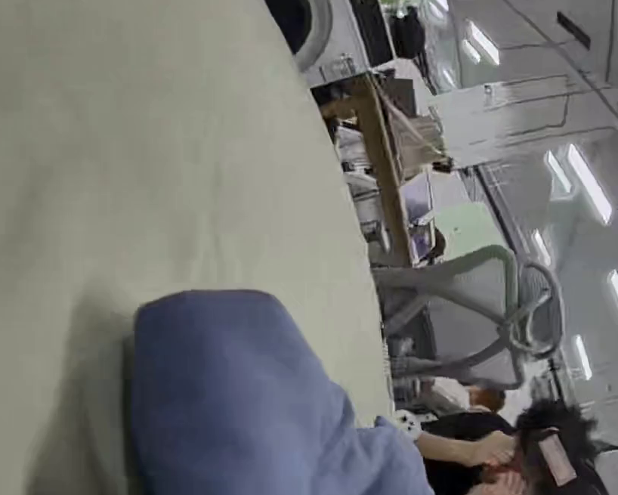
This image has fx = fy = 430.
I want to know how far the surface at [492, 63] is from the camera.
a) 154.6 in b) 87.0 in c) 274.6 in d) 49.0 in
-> c
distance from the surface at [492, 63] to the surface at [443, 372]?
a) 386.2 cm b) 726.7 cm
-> b
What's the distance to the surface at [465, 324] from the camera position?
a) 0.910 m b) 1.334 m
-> b
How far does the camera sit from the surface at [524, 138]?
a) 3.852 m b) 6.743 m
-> b
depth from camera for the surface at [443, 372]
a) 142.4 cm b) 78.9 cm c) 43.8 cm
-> a
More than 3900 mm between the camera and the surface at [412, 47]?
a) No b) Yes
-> a
